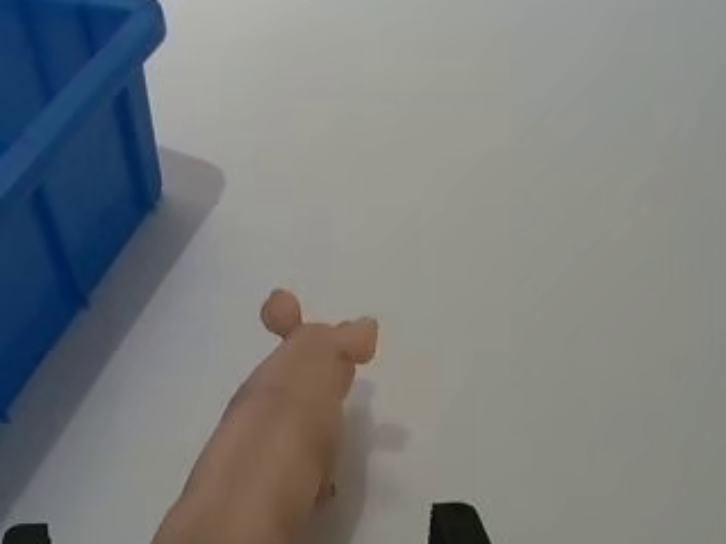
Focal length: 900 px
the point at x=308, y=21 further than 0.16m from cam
Yep
